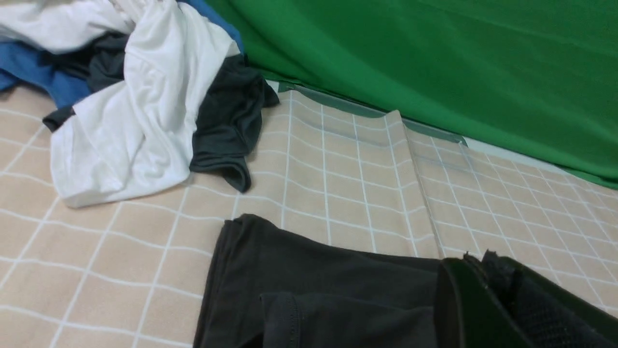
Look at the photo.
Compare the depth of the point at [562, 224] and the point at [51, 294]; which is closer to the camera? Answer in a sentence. Of the point at [562, 224] and the point at [51, 294], the shallower in depth is the point at [51, 294].
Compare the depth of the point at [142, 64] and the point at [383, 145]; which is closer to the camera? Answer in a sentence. Of the point at [142, 64] and the point at [383, 145], the shallower in depth is the point at [142, 64].
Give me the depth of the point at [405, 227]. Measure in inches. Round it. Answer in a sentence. From the lens, the point at [405, 227] is about 18 inches away.
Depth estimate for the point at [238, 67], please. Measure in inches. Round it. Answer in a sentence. The camera's distance to the point at [238, 67] comes out to 20 inches.
